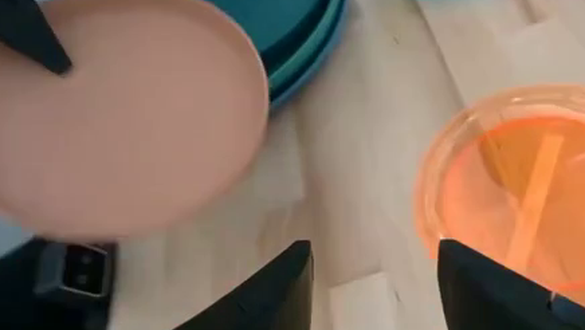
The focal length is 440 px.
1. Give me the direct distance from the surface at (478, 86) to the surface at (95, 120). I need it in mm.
270 millimeters
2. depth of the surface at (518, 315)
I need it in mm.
65 millimeters
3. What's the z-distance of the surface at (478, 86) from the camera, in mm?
323 millimeters
